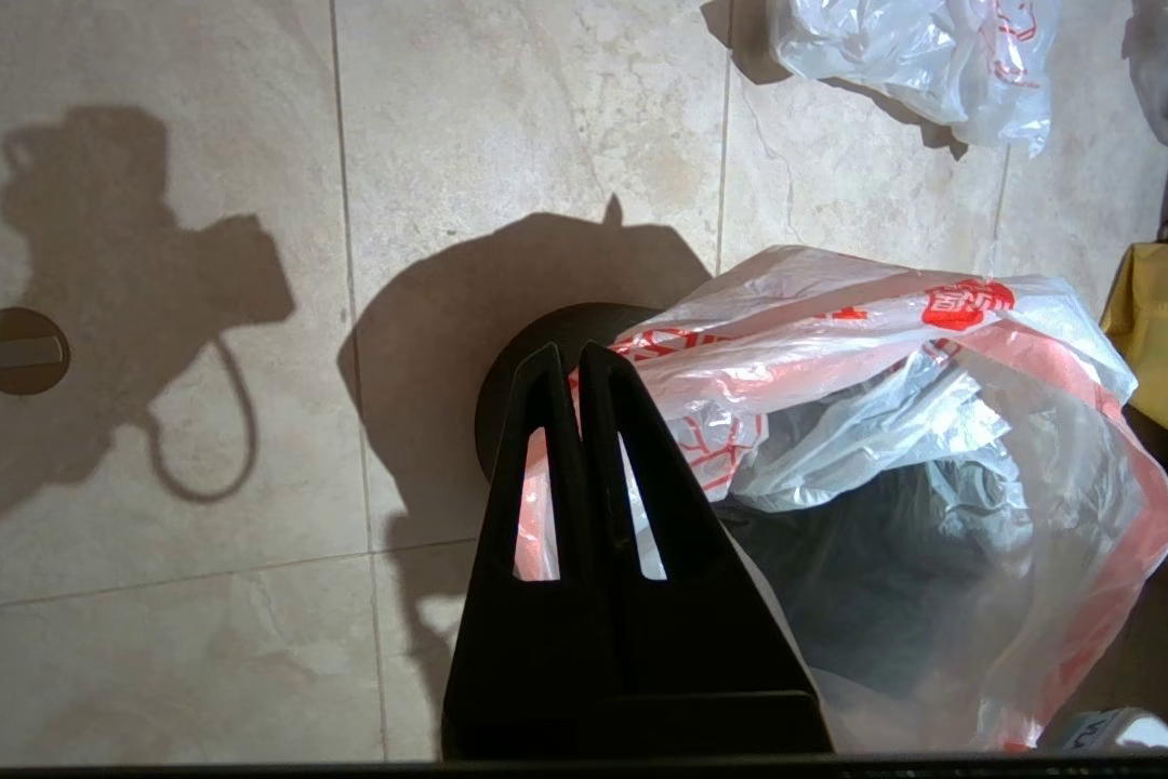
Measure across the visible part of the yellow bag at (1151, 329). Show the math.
True size ≈ 17.4 cm
Edge pixels: (1151, 243), (1151, 418)
Apparent size = 418 − 243 = 175 px
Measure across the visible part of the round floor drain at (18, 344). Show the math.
True size ≈ 5.9 cm
Edge pixels: (18, 307), (18, 394)
Apparent size = 394 − 307 = 87 px
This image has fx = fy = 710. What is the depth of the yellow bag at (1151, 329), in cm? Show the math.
Depth = focal length × true size / apparent size = 710 × 17.4 / 175 = 70.6 cm
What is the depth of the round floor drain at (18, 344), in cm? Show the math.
Depth = focal length × true size / apparent size = 710 × 5.9 / 87 = 48.1 cm
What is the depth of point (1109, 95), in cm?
66.1
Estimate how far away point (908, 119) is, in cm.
60.9
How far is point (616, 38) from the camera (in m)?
0.53
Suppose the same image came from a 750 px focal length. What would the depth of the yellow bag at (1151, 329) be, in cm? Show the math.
Depth = focal length × true size / apparent size = 750 × 17.4 / 175 = 74.6 cm
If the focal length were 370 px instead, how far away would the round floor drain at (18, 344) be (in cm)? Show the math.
Depth = focal length × true size / apparent size = 370 × 5.9 / 87 = 25.1 cm
